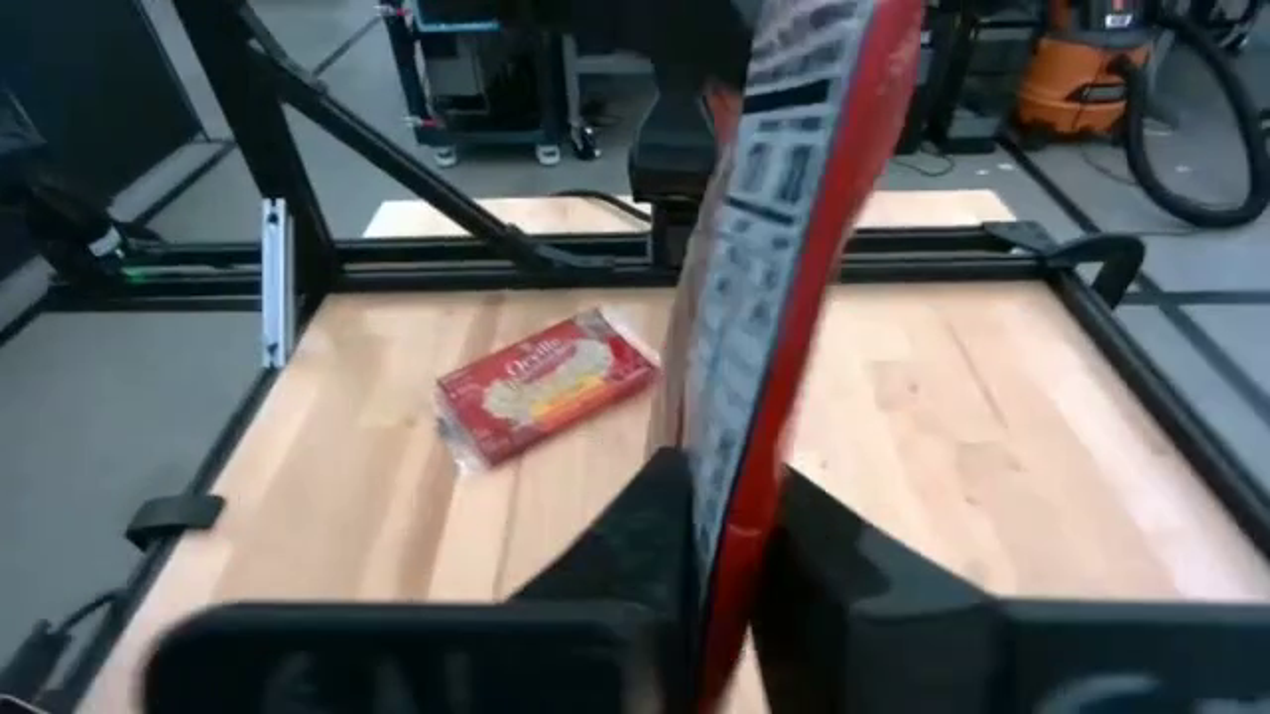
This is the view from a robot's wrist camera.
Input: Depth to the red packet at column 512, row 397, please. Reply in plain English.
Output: I'd say 20.3 in.
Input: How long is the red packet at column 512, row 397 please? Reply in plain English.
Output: Maybe 7.0 in.
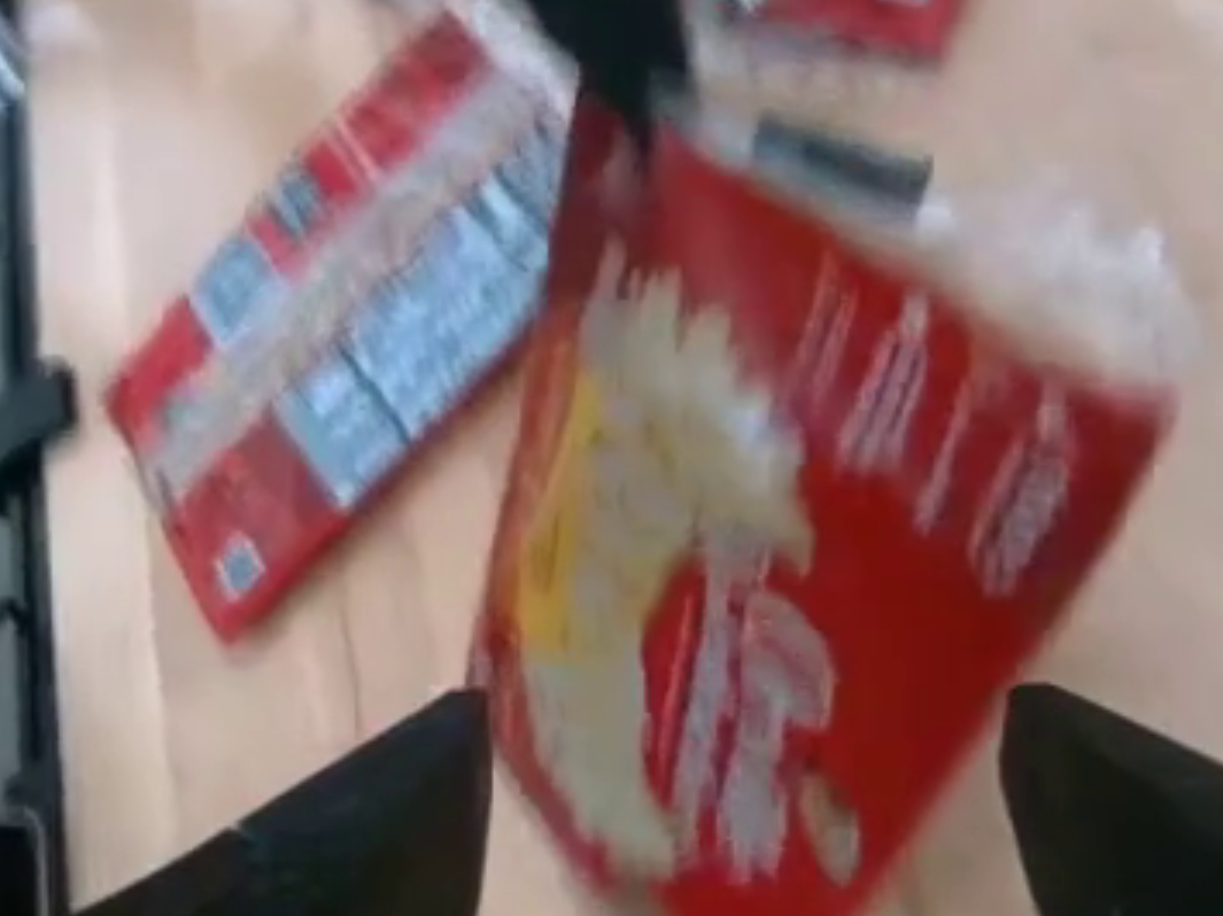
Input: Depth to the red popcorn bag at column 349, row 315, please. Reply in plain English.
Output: I'd say 11.6 in.
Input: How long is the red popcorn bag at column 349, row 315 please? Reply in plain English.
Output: Maybe 6.2 in.
